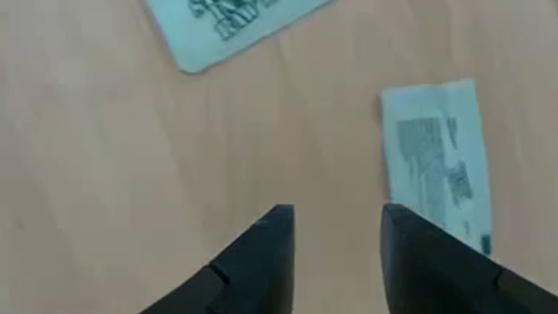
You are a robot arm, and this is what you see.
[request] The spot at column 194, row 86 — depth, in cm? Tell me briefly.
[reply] I'd say 16.6 centimeters.
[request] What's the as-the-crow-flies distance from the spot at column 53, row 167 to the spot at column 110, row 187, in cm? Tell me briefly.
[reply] Around 2.1 centimeters, point to point.
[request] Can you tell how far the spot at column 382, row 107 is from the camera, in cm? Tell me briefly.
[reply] 16.8 centimeters, roughly.
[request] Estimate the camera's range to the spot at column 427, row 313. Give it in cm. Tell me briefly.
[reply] That's 7.5 centimeters.
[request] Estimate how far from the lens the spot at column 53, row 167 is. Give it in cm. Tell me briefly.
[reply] Close to 16.5 centimeters.
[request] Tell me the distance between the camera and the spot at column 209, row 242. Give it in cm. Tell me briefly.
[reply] Somewhere near 16.8 centimeters.
